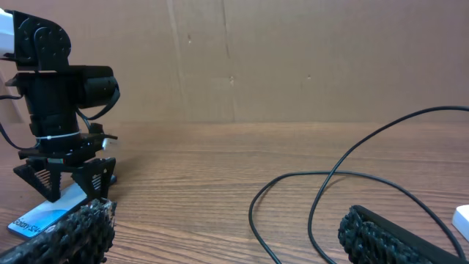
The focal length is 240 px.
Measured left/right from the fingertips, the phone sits 0.302 meters left.
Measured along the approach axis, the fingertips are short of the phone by 0.222 meters.
